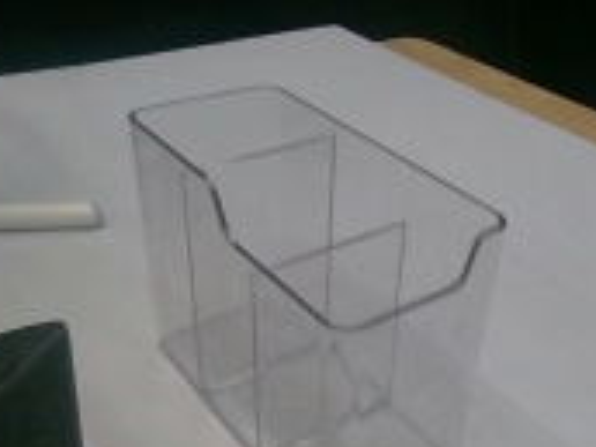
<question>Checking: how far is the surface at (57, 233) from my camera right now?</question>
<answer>In camera coordinates, the surface at (57, 233) has a depth of 39.6 centimeters.</answer>
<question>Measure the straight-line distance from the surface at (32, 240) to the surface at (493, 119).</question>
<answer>The Euclidean distance from the surface at (32, 240) to the surface at (493, 119) measures 33.5 centimeters.</answer>
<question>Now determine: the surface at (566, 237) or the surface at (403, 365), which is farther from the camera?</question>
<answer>From the camera's viewpoint, the farther of the surface at (566, 237) and the surface at (403, 365) is the surface at (566, 237).</answer>
